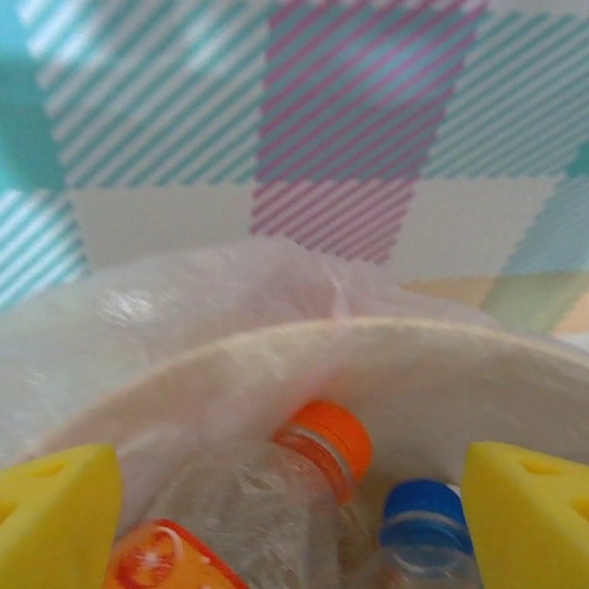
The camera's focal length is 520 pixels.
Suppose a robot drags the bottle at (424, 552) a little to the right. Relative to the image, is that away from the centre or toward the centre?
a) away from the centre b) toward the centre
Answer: a
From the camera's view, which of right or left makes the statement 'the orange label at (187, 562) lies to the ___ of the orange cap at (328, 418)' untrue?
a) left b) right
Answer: b
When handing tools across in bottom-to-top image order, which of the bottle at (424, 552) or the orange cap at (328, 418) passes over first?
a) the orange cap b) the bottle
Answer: b
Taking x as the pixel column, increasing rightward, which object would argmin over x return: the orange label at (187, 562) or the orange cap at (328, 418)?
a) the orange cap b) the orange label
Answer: b
